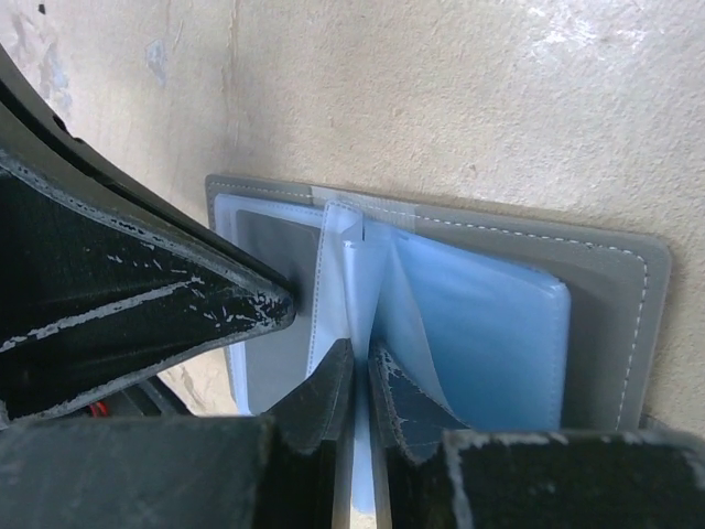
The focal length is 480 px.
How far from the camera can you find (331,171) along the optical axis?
148 millimetres

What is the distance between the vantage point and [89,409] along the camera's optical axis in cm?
32.7

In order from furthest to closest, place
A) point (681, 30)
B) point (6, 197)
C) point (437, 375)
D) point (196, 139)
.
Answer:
point (196, 139), point (437, 375), point (6, 197), point (681, 30)

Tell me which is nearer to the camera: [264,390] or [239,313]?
[239,313]

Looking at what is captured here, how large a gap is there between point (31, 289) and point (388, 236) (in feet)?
0.299

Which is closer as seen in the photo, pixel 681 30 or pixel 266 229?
pixel 681 30

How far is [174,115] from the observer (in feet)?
0.653

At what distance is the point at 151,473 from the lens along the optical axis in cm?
3.2

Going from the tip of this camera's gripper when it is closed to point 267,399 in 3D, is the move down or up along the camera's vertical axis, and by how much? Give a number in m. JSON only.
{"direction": "down", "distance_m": 0.028}

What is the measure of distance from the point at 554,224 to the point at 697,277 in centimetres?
2.9

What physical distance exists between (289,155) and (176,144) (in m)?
0.071

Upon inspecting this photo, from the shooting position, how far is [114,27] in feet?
0.698

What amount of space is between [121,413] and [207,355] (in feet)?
0.392

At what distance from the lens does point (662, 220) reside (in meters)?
0.092

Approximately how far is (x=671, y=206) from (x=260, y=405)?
16.8 centimetres

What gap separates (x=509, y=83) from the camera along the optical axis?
0.344 ft

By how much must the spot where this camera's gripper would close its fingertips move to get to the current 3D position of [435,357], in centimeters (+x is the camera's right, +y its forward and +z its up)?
(1.9, -1.9, 0.3)

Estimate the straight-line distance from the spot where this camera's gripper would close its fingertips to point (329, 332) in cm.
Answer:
1.4

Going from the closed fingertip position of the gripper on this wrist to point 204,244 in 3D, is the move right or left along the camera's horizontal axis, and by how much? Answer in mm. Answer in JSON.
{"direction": "left", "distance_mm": 45}

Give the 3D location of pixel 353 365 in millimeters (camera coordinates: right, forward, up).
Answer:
(0, 122, -26)

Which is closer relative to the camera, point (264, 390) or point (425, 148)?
point (425, 148)

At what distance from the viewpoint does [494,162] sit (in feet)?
0.367

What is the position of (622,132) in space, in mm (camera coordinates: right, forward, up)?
(53, 92, 26)

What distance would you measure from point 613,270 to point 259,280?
0.312 feet

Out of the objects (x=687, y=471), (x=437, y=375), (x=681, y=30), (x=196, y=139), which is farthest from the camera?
(x=196, y=139)

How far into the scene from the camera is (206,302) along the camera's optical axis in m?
0.141

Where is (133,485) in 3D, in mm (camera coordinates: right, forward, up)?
(-14, 31, -14)
